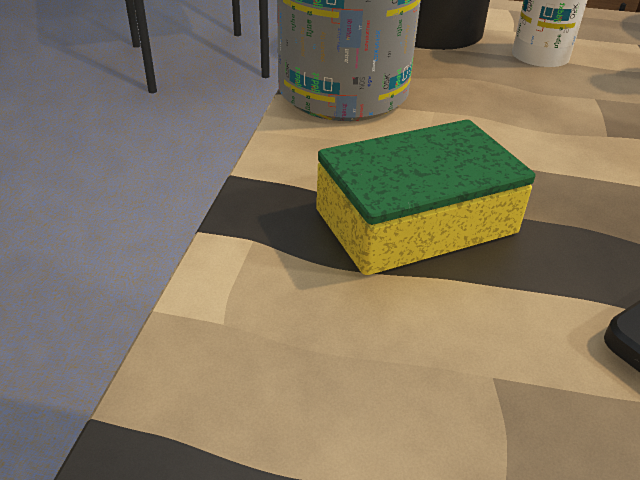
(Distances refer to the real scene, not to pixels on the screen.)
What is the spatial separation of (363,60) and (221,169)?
1355 mm

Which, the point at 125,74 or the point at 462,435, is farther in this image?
the point at 125,74

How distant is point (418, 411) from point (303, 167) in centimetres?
17.0

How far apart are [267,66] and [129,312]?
3.673 ft

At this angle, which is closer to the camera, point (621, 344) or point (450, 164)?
point (621, 344)

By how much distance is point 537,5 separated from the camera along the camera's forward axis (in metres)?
0.45

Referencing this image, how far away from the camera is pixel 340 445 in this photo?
0.22m

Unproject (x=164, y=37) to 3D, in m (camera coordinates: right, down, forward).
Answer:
(-0.589, -0.766, 2.367)

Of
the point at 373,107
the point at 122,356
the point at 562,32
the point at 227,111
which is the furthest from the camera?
the point at 227,111

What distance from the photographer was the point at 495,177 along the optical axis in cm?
28.9

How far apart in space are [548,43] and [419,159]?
0.749ft

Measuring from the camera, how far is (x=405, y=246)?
0.28 meters

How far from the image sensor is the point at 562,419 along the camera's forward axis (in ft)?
0.76

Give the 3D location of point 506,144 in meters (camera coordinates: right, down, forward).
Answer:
(0.114, -0.059, 0.384)

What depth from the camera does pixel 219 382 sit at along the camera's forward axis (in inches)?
9.48

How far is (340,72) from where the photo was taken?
373mm

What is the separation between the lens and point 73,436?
3.464 feet
